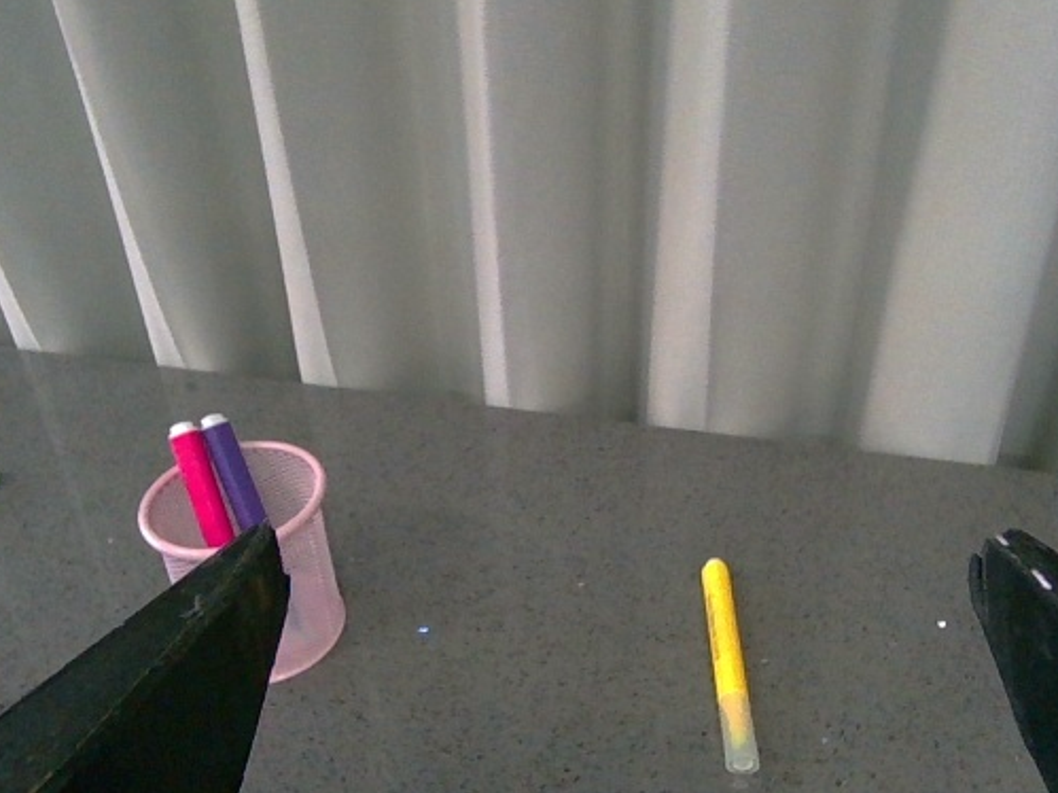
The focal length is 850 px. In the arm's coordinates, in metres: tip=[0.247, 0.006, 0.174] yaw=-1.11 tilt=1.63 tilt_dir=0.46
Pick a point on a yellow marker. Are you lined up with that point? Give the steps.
Yellow marker: pixel (730, 664)
Spot straight below the gripper: below the picture
Error right in the picture ≈ 0.076 m
Error up in the picture ≈ 0.236 m
Picture right, in the arm's axes = (cos(yaw), sin(yaw)) = (cos(-1.11), sin(-1.11)) = (0.445, -0.896)
Picture up, in the arm's axes = (-sin(yaw), cos(yaw)) = (0.896, 0.445)
Move = error right × picture right + error up × picture up = 0.076 × (0.445, -0.896) + 0.236 × (0.896, 0.445) = (0.245, 0.037) m
Target = tip + move = (0.247, 0.006) + (0.245, 0.037) = (0.492, 0.043) m
Length of the move = √(0.245² + 0.037²) = 0.248 m
Lined up (within 0.02 m)? 0.248 ≥ 0.02, so no
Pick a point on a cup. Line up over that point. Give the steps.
Cup: pixel (308, 613)
Spot straight below the gripper: below the picture
Error right in the picture ≈ -0.140 m
Error up in the picture ≈ 0.249 m
Picture right, in the arm's axes = (cos(yaw), sin(yaw)) = (cos(-1.11), sin(-1.11)) = (0.445, -0.896)
Picture up, in the arm's axes = (-sin(yaw), cos(yaw)) = (0.896, 0.445)
Move = error right × picture right + error up × picture up = -0.140 × (0.445, -0.896) + 0.249 × (0.896, 0.445) = (0.161, 0.236) m
Target = tip + move = (0.247, 0.006) + (0.161, 0.236) = (0.408, 0.242) m
Length of the move = √(0.161² + 0.236²) = 0.286 m
Lined up already (within 0.02 m)? 0.286 ≥ 0.02, so no
